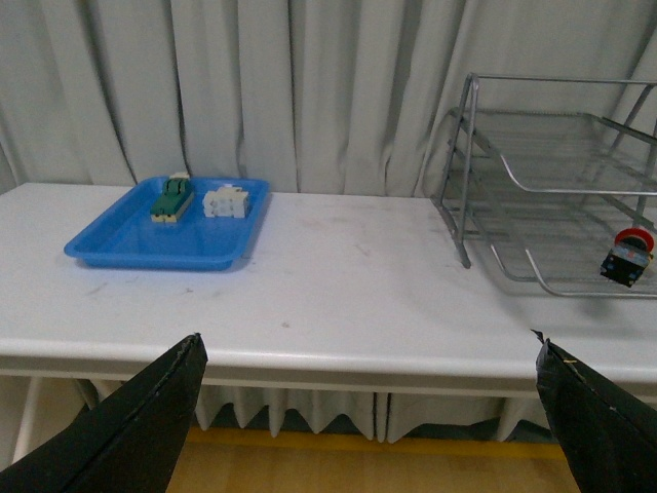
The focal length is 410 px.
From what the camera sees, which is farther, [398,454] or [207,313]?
[398,454]

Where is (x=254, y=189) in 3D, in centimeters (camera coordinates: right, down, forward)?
(-14.6, -12.4, 80.5)

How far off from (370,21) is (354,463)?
3.469 ft

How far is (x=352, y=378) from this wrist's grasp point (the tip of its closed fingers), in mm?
382

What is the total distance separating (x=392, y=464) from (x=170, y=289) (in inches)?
34.18

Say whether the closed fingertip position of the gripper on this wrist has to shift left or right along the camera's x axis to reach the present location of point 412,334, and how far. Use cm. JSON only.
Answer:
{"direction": "right", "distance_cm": 9.1}

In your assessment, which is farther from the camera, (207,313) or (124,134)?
(124,134)

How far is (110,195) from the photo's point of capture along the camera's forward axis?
812mm

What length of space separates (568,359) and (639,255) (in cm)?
44.9

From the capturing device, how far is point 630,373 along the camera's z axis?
45.3cm

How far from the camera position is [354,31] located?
675 millimetres

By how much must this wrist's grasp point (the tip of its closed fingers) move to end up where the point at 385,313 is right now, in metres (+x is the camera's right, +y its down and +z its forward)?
(0.063, 0.056, 0.420)

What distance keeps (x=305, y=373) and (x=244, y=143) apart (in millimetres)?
492

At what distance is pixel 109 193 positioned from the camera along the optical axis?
0.82 m

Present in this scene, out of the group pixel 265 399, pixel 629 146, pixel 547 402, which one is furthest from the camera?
pixel 265 399

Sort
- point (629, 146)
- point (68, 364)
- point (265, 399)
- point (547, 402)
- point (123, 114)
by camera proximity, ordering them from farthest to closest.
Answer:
point (265, 399)
point (123, 114)
point (629, 146)
point (68, 364)
point (547, 402)

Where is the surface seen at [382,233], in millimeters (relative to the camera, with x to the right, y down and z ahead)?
(93, -33, 710)

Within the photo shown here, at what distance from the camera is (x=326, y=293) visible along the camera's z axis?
55.4cm

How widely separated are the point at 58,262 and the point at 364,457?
0.92m

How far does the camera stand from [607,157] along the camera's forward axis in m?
0.66

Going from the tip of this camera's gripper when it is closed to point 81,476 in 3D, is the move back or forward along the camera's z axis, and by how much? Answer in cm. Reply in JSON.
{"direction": "back", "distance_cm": 4.3}

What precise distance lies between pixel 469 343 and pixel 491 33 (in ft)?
1.65

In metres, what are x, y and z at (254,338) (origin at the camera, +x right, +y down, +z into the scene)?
(-0.086, 0.099, 0.474)

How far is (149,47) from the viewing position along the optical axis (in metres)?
0.69

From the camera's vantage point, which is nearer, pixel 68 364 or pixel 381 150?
pixel 68 364

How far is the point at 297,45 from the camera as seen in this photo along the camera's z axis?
2.280ft

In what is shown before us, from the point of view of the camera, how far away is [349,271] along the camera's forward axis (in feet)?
1.98
